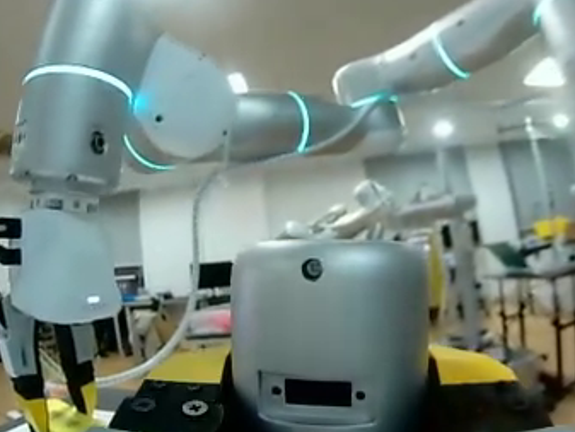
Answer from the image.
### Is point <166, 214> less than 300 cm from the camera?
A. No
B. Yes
A.

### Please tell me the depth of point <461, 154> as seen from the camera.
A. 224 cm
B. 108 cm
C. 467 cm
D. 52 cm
C.

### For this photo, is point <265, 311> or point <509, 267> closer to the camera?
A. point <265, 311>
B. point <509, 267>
A.

